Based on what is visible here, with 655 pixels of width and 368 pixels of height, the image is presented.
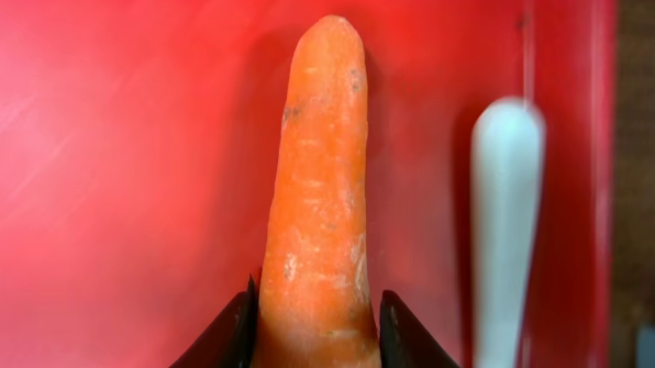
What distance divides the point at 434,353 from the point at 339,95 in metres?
0.057

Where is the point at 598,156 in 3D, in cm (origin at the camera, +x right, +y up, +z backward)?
(7.9, 0.8, -10.5)

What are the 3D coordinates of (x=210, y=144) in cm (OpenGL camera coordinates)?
(-3.1, 1.1, -9.4)

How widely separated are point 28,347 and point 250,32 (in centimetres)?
9.9

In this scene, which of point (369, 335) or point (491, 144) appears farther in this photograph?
point (491, 144)

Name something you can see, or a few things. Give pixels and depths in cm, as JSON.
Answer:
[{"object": "orange carrot", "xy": [319, 208], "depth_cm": 7.9}]

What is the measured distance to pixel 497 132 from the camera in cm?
10.4

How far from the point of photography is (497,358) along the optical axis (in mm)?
111

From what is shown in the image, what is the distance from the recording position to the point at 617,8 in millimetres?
120

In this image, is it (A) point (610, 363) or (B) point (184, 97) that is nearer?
(B) point (184, 97)

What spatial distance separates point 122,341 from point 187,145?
0.055 m

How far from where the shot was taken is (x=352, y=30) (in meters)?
0.089

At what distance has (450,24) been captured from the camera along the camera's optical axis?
0.351 feet

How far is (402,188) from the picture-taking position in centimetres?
10.6

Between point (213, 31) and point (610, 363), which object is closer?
point (213, 31)

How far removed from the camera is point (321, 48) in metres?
0.086

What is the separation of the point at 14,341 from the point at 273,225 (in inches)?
2.86

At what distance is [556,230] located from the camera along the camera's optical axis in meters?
0.110
